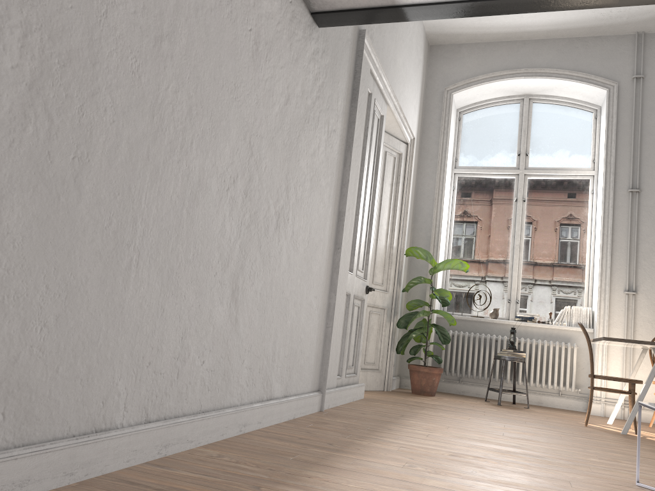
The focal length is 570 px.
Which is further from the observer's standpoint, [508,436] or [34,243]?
[508,436]

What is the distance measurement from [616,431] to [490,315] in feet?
7.35

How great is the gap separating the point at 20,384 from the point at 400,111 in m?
4.97

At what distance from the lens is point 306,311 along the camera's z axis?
3712mm

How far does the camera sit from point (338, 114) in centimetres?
408

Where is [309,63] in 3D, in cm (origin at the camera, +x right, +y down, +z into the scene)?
(-11, -116, 351)

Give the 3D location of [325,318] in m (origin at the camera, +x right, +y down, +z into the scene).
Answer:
(-0.02, 0.49, 4.09)

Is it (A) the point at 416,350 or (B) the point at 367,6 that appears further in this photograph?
(A) the point at 416,350

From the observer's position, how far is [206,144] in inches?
96.0

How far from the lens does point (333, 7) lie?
3375 millimetres

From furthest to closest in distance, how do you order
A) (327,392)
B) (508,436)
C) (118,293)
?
(327,392) > (508,436) > (118,293)

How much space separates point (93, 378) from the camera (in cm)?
187

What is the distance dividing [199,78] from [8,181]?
104cm

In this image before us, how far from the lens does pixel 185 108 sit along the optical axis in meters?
2.27

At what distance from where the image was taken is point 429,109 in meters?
7.32

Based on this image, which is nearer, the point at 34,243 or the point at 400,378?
the point at 34,243

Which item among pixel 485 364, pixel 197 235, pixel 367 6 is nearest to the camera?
pixel 197 235

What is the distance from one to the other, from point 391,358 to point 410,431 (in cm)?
270

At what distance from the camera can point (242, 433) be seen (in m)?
2.87

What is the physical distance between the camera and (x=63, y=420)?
175 centimetres

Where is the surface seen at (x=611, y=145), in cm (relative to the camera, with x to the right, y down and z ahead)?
(328, -121, 655)

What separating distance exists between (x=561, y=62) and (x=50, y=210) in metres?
6.76

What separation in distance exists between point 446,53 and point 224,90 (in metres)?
5.55
